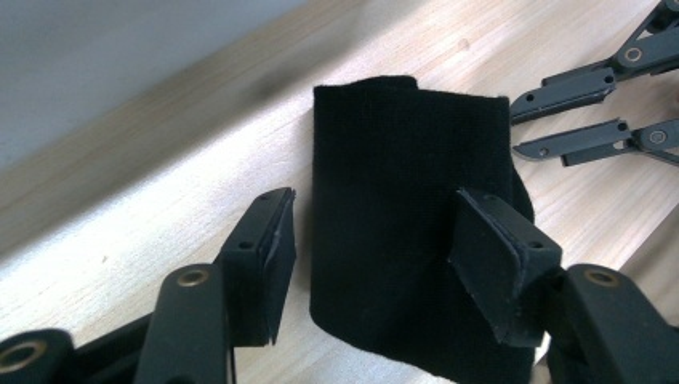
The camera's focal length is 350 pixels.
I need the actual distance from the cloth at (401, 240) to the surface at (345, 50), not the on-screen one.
~9.1 centimeters
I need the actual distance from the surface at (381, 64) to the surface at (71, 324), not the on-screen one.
~15.1 centimeters
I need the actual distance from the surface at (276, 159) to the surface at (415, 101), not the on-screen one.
~6.5 centimeters
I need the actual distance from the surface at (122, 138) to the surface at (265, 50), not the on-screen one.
~6.1 centimeters
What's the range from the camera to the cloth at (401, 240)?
~9.1 centimeters
